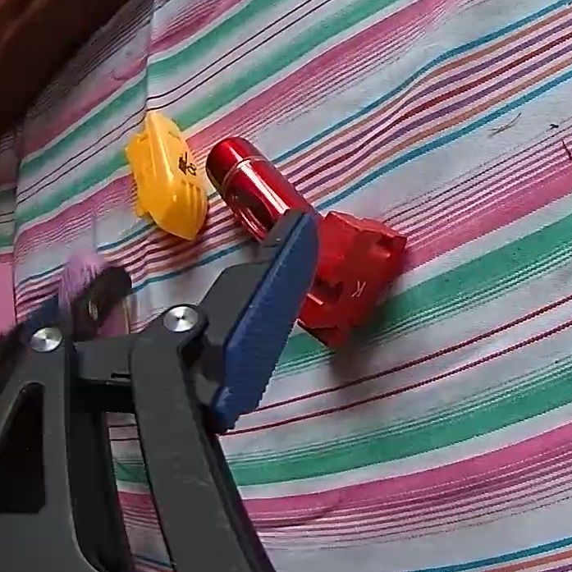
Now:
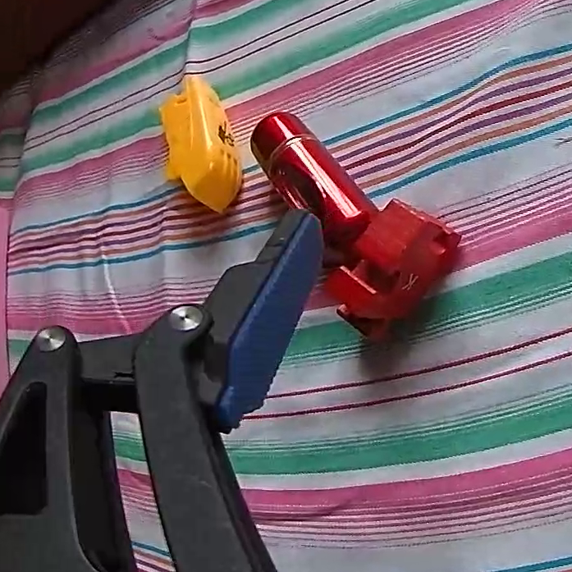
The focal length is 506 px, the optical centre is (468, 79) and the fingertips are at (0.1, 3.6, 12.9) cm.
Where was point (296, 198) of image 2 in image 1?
[251, 220]
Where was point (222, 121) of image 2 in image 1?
[184, 152]
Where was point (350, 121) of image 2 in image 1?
[296, 137]
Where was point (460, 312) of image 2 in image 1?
[413, 312]
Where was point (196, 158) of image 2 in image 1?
[161, 192]
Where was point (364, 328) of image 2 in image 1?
[323, 338]
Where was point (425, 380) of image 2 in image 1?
[390, 381]
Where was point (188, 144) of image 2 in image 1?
[152, 179]
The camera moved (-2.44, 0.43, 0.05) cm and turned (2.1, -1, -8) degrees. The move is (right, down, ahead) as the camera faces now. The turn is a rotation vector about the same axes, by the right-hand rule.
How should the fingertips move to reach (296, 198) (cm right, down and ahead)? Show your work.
Same point in image 1: (251, 220)
Lens distortion: too large to triangulate
Depth ≈ 17.4 cm
Right of the camera ≈ -6.3 cm
Down from the camera ≈ 4.3 cm
Offset = (right, down, depth) − fingertips = (-6.3, 4.3, 17.4) − (0.1, 3.6, 12.9) = (-6.4, 0.7, 4.5) cm
Would closing now pinch that exact spot? no
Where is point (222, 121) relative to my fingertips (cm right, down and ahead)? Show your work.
Same point in image 1: (184, 152)
Lens distortion: too large to triangulate
Depth ≈ 21.9 cm
Right of the camera ≈ -11.7 cm
Down from the camera ≈ 2.0 cm
Offset = (right, down, depth) − fingertips = (-11.7, 2.0, 21.9) − (0.1, 3.6, 12.9) = (-11.8, -1.6, 9.0) cm
Would closing now pinch that exact spot? no
